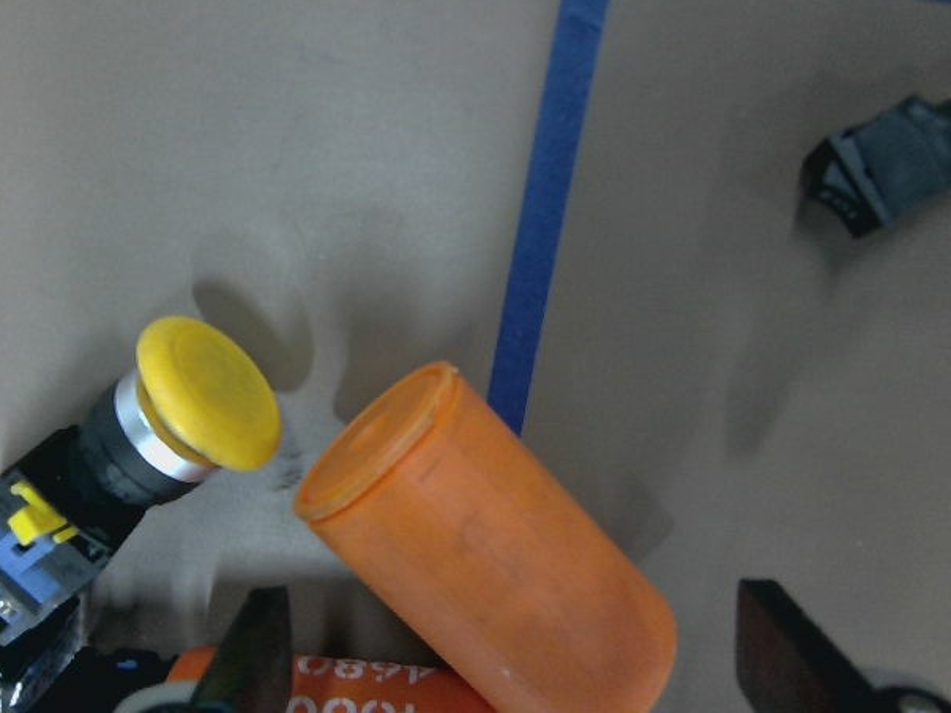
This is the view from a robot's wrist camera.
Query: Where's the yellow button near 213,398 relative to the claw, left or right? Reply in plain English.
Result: The yellow button near 213,398 is positioned to the gripper's left.
